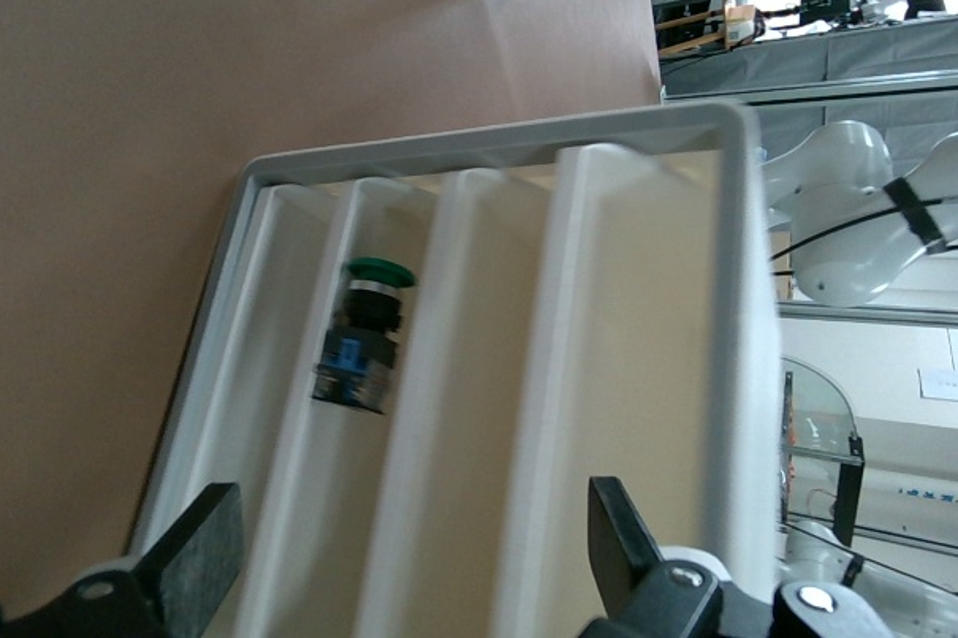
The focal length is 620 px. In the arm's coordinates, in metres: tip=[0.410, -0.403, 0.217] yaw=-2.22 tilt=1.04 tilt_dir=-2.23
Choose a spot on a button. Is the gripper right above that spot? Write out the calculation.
Button: at (366, 337)
Spot straight below the gripper: (5, 384)
Offset right in the image ≈ 0.116 m
Offset up in the image ≈ 0.010 m
Image right, in the arm's axes = (cos(yaw), sin(yaw)) = (cos(-2.22), sin(-2.22)) = (-0.605, -0.797)
Image up, in the arm's axes = (-sin(yaw), cos(yaw)) = (0.797, -0.605)
Move = offset right · image right + offset up · image up = 0.116 · (-0.605, -0.797) + 0.010 · (0.797, -0.605) = (-0.062, -0.099) m
Target = tip + move = (0.410, -0.403) + (-0.062, -0.099) = (0.348, -0.502) m
Length of the move = √((-0.062)² + (-0.099)²) = 0.117 m
Lined up (within 0.02 m)? 0.117 ≥ 0.02, so no
